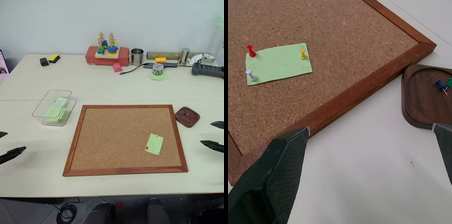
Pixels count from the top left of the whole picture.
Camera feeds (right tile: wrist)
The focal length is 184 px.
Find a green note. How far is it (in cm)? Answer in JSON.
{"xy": [279, 63], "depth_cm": 22.2}
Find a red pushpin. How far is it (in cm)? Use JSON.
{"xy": [251, 49], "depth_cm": 21.8}
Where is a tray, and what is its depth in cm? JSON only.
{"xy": [439, 98], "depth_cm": 22.6}
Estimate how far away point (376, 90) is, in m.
0.229
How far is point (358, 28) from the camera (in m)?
0.268
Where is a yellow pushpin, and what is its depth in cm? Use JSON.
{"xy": [302, 53], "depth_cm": 22.4}
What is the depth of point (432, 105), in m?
0.220
